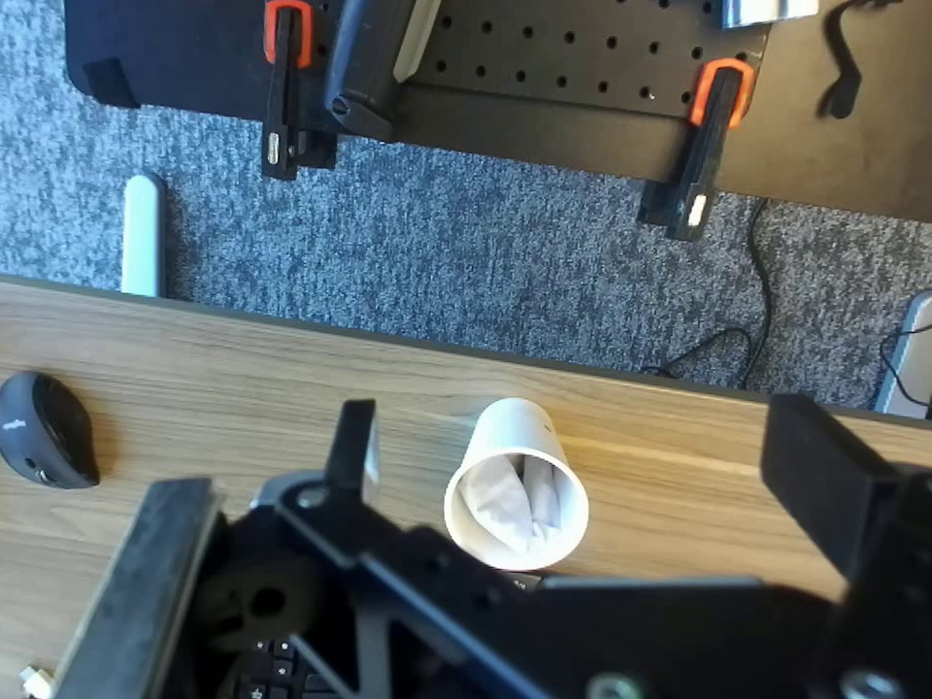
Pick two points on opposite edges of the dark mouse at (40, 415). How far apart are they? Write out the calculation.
Physical span ≈ 9.2 cm
Opposite edges: (34, 372), (52, 486)
Apparent span = √((52 - 34)² + (486 - 372)²) = 115 px
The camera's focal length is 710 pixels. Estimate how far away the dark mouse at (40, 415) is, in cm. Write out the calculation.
Depth = focal length · physical span / apparent span = 710 · 9.2 / 115 = 56.8 cm
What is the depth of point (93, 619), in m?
0.09
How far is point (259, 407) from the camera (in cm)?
56.3
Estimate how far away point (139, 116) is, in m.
1.23
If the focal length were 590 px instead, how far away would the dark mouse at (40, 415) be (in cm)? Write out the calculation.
Depth = focal length · physical span / apparent span = 590 · 9.2 / 115 = 47.2 cm
